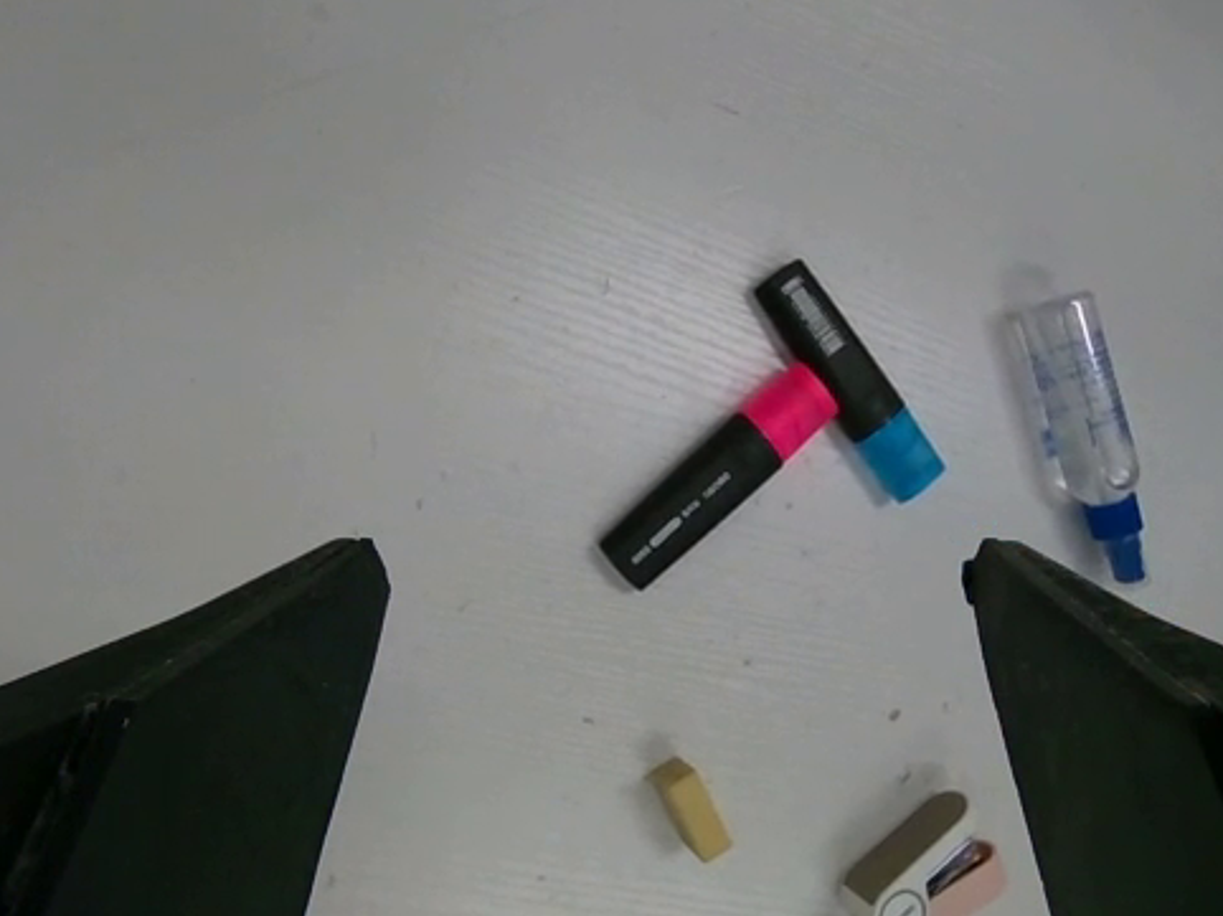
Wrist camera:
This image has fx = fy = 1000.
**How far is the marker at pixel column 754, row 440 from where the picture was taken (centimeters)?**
The estimated depth of the marker at pixel column 754, row 440 from the camera is 37.2 centimeters.

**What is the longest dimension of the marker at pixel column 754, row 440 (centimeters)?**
Judging from the image, the marker at pixel column 754, row 440 is about 10.6 centimeters long.

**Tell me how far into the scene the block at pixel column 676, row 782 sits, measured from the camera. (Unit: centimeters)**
Relative to the camera, the block at pixel column 676, row 782 sits at a depth of 35.4 centimeters.

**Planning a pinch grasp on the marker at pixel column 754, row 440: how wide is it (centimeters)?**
A gripper closing on the marker at pixel column 754, row 440 needs an opening of about 2.6 centimeters.

